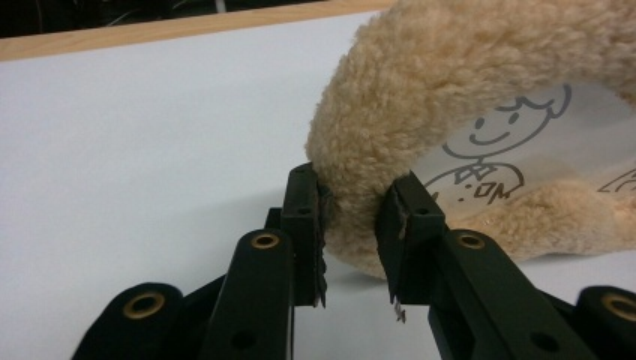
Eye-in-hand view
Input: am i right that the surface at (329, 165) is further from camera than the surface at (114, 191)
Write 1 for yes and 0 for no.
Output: 0
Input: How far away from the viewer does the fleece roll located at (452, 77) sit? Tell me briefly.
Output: 0.082 m from the camera.
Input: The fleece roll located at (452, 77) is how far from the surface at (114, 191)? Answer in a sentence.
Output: It's about 0.191 m.
